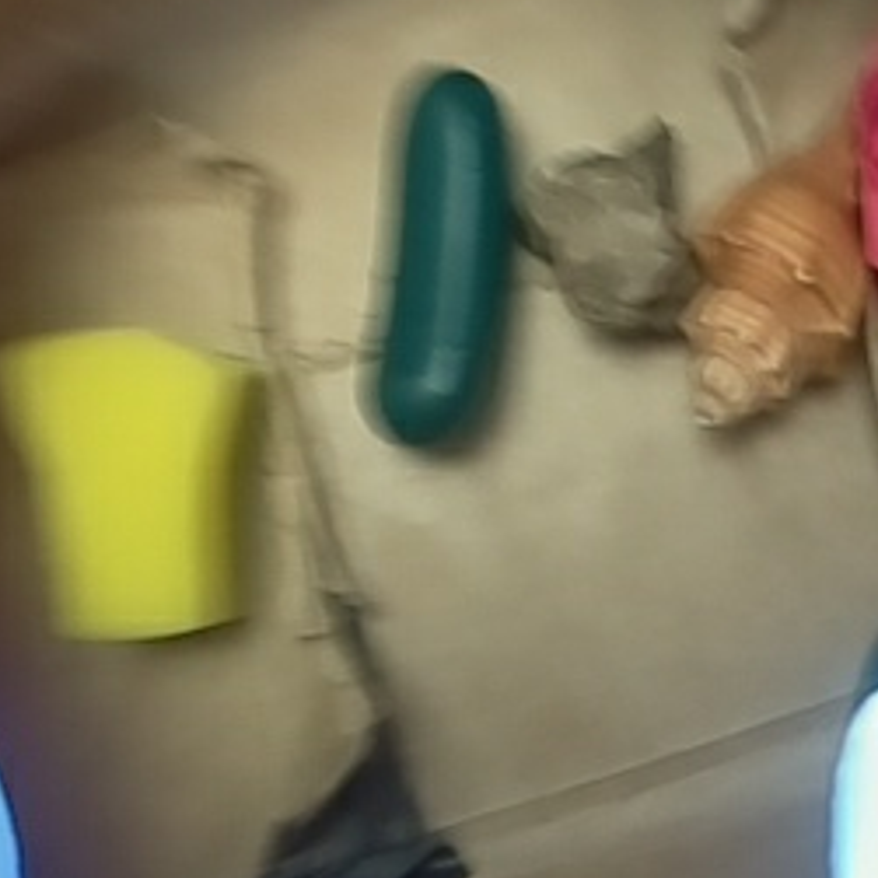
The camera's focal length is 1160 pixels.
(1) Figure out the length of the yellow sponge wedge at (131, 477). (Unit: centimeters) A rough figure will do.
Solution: 5 cm
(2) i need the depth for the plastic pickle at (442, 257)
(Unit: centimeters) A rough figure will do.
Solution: 21 cm
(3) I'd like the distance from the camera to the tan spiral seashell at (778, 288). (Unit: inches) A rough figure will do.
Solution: 8 in
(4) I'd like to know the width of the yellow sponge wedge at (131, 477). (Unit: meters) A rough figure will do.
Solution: 0.04 m
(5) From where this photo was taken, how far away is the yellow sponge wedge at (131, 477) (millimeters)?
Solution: 201 mm
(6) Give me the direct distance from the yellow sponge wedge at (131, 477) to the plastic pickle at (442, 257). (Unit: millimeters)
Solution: 68 mm
